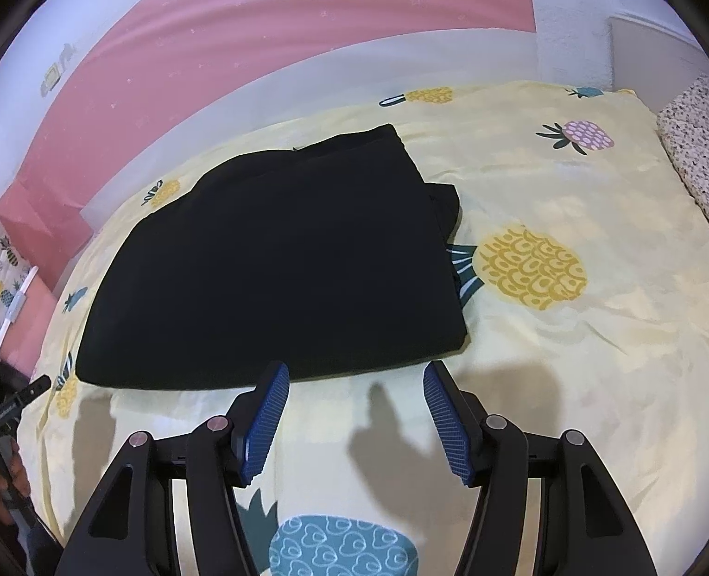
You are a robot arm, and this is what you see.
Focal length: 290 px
Tell me: the spot at pixel (164, 409) or the spot at pixel (433, 502), which is nearer the camera? Answer in a sentence. Answer: From the camera's viewpoint, the closer of the spot at pixel (164, 409) and the spot at pixel (433, 502) is the spot at pixel (433, 502).
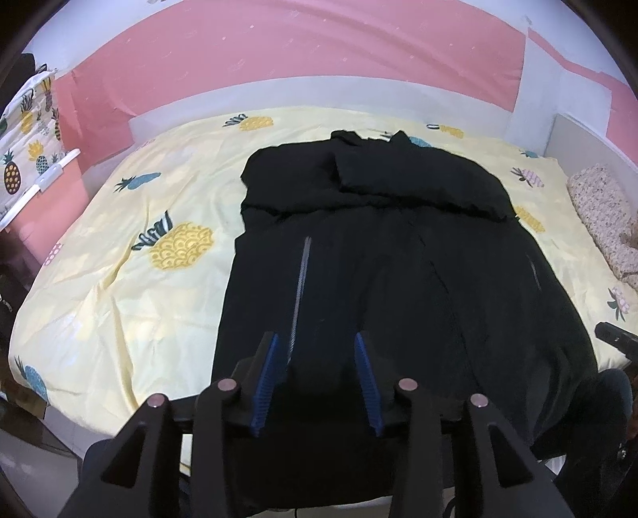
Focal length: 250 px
Tell me: the spot at pixel (407, 99) or the large black jacket at (398, 279), which is nearer the camera? Answer in a sentence. Answer: From the camera's viewpoint, the closer of the spot at pixel (407, 99) and the large black jacket at (398, 279) is the large black jacket at (398, 279).
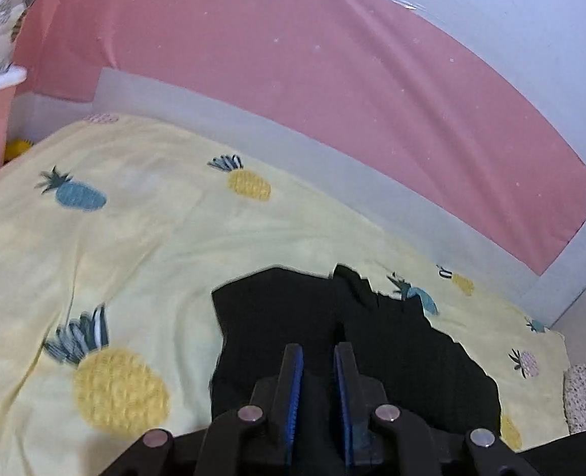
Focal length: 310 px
Tell me: the spot at pixel (482, 320) or the black garment at (371, 343), which is nearer the camera? Answer in a sentence. Answer: From the camera's viewpoint, the closer of the spot at pixel (482, 320) and the black garment at (371, 343) is the black garment at (371, 343).
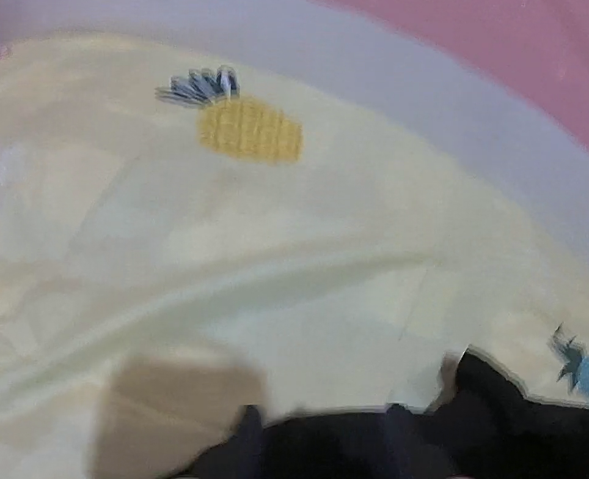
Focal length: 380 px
Tell me: the spot at pixel (475, 100) or the pale yellow pineapple-print sheet at (143, 239), which is nearer the camera? Answer in a sentence. Answer: From the camera's viewpoint, the closer of the spot at pixel (475, 100) and the pale yellow pineapple-print sheet at (143, 239) is the pale yellow pineapple-print sheet at (143, 239).
